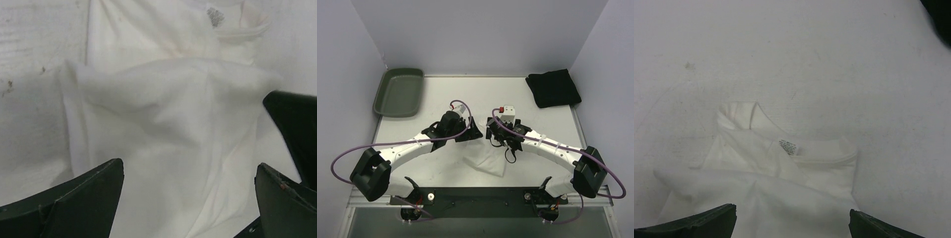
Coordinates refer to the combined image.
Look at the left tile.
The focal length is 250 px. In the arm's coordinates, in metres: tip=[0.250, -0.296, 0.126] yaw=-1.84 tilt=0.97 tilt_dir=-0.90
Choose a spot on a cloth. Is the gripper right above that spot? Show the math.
Cloth: at (166, 128)
Going straight down, the gripper lands at: (134, 148)
Gap right in the picture: about 0.022 m
Gap up in the picture: about 0.015 m
Picture right, in the arm's axes = (cos(yaw), sin(yaw)) = (cos(-1.84), sin(-1.84)) = (-0.266, -0.964)
Picture up, in the arm's axes = (-sin(yaw), cos(yaw)) = (0.964, -0.266)
Move = gap right * picture right + gap up * picture up = 0.022 * (-0.266, -0.964) + 0.015 * (0.964, -0.266) = (0.009, -0.025) m
New position = tip + move = (0.250, -0.296) + (0.009, -0.025) = (0.259, -0.321) m
Length of the move = sqrt(0.009^2 + (-0.025)^2) = 0.027 m
Lined up (within 0.02 m)? 0.027 >= 0.02, so no
